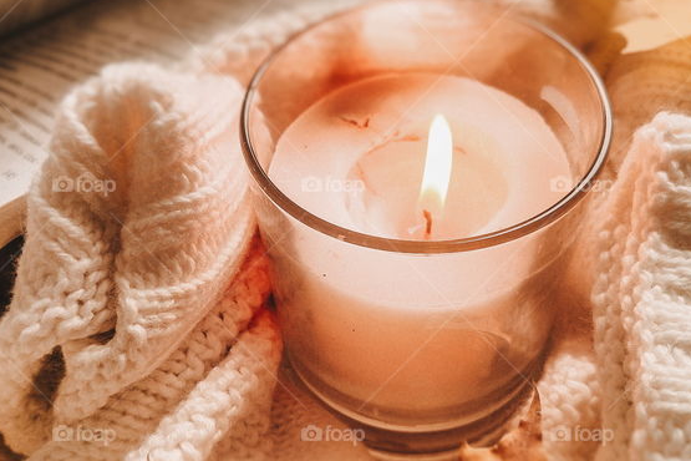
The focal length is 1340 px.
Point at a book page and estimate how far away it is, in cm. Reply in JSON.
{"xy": [42, 64], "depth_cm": 33.4}
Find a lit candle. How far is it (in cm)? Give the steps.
Position in the image: (420, 209)
Opposite edges: (408, 452), (435, 0)
Span in the image = sqrt((435 - 408)^2 + (452 - 0)^2) = 453 px
Real span: about 9.0 cm
Distance = focal length * real span / span in the image = 1340 * 9.0 / 453 = 26.6 cm
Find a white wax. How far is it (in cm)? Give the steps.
Position in the image: (380, 194)
Opposite edges: (380, 406), (440, 75)
Span in the image = sqrt((440 - 380)^2 + (406 - 75)^2) = 336 px
Real span: about 6.6 cm
Distance = focal length * real span / span in the image = 1340 * 6.6 / 336 = 26.3 cm
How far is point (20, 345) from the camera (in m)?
0.256
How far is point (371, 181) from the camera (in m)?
0.263
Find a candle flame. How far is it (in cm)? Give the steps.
Position in the image: (436, 170)
Opposite edges: (427, 236), (442, 115)
Span in the image = sqrt((442 - 427)^2 + (236 - 115)^2) = 122 px
Real span: about 2.3 cm
Distance = focal length * real span / span in the image = 1340 * 2.3 / 122 = 25.3 cm
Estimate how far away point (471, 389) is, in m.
0.269
